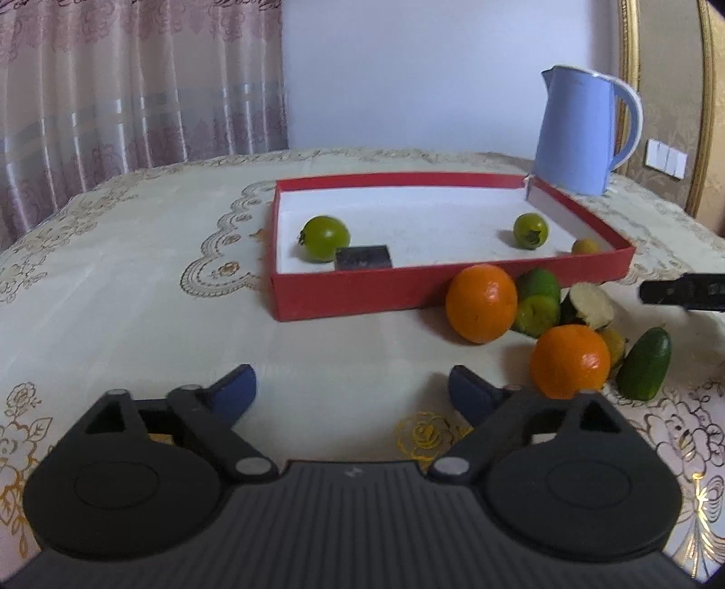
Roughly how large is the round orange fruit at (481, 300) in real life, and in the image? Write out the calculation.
Real size: about 4.4 cm
Edges: (481, 264), (481, 344)
Apparent size = 344 - 264 = 80 px
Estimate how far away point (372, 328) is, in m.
0.195
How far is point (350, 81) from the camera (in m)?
1.071
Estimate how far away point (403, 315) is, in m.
0.205
